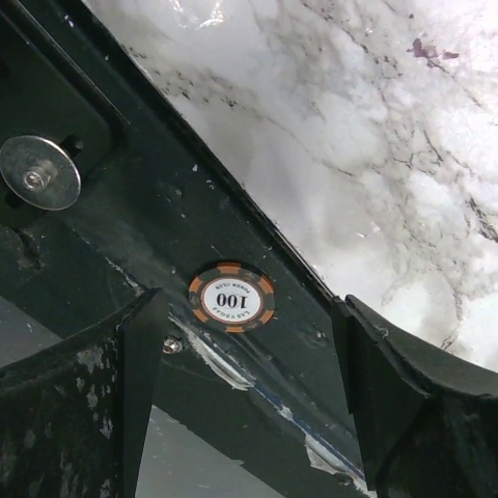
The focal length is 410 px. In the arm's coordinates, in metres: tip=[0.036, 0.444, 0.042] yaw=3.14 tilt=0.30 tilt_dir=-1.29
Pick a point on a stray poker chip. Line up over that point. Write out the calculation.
Stray poker chip: pixel (232, 296)
Where the gripper would land: (258, 260)
Error right in the picture ≈ -0.013 m
Error up in the picture ≈ -0.019 m
Picture right, in the arm's axes = (cos(yaw), sin(yaw)) = (cos(3.14), sin(3.14)) = (-1.000, 0.002)
Picture up, in the arm's axes = (-sin(yaw), cos(yaw)) = (-0.002, -1.000)
Move = error right × picture right + error up × picture up = -0.013 × (-1.000, 0.002) + (-0.019) × (-0.002, -1.000) = (0.013, 0.019) m
Goal = tip + move = (0.036, 0.444) + (0.013, 0.019) = (0.049, 0.463) m
Length of the move = √(0.013² + 0.019²) = 0.023 m
Already lined up (within 0.02 m)? 0.023 ≥ 0.02, so no
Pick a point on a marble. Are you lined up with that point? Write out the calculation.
Marble: pixel (405, 135)
Where the gripper would land: (258, 260)
Error right in the picture ≈ 0.051 m
Error up in the picture ≈ 0.055 m
Picture right, in the arm's axes = (cos(yaw), sin(yaw)) = (cos(3.14), sin(3.14)) = (-1.000, 0.002)
Picture up, in the arm's axes = (-sin(yaw), cos(yaw)) = (-0.002, -1.000)
Move = error right × picture right + error up × picture up = 0.051 × (-1.000, 0.002) + 0.055 × (-0.002, -1.000) = (-0.051, -0.055) m
Goal = tip + move = (0.036, 0.444) + (-0.051, -0.055) = (-0.015, 0.389) m
Length of the move = √((-0.051)² + (-0.055)²) = 0.075 m
Lined up (within 0.02 m)? 0.075 ≥ 0.02, so no
